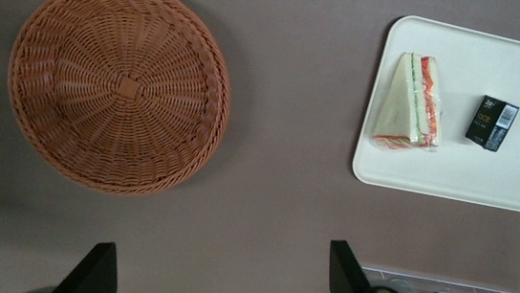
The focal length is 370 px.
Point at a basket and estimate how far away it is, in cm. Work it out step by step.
Pixel: (119, 78)
Edges: (9, 87), (228, 87)
Size in the image = 228 - 9 = 219 px
True size ≈ 28.9 cm
Distance = focal length · true size / size in the image = 370 · 28.9 / 219 = 48.8 cm
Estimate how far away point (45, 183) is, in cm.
57.6
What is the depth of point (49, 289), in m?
0.62
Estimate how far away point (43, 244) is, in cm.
59.9
